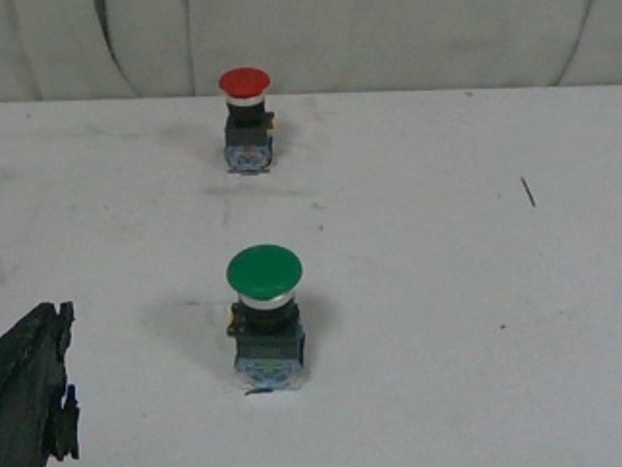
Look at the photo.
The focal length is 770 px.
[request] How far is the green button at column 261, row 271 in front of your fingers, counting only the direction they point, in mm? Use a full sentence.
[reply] For the fingertips to be even with the green button at column 261, row 271, the arm must advance 223 mm.
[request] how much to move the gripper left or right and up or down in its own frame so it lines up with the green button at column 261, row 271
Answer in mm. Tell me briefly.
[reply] It's 21 mm to the left and 182 mm down.
